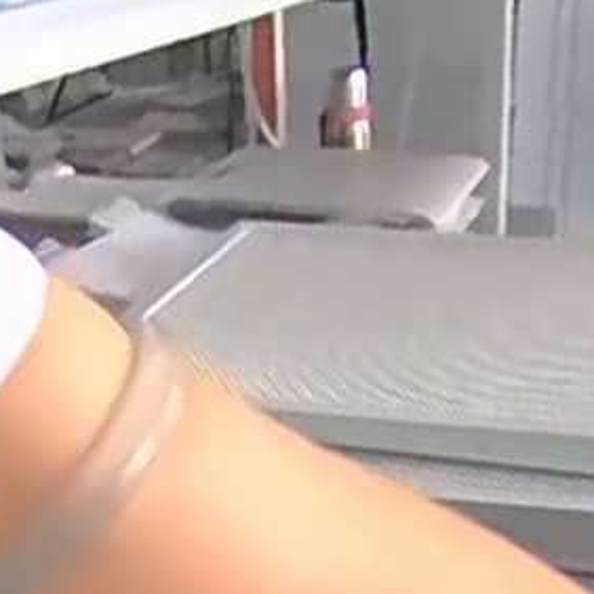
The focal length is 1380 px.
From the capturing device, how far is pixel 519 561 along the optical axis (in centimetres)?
32.8

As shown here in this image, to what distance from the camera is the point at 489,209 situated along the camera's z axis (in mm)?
1810

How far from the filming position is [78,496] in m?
0.27

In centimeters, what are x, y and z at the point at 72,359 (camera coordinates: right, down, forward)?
(-4.4, 1.2, 26.9)

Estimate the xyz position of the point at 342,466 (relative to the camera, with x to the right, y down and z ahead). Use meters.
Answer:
(0.010, 0.039, 0.315)

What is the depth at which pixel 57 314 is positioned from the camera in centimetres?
27.3

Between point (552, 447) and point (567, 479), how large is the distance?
14 mm

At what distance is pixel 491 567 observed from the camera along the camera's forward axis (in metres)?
0.32

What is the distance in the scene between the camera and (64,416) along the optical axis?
263 mm

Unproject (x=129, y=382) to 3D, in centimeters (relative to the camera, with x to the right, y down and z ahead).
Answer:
(-3.3, 1.7, 27.3)

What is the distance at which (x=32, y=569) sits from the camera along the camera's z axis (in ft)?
0.89

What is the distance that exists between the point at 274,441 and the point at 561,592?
0.273 feet

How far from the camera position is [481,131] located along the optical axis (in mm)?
2105

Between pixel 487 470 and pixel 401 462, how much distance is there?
0.04 m

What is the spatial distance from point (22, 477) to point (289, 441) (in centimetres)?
6.7

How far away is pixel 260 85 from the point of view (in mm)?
1916
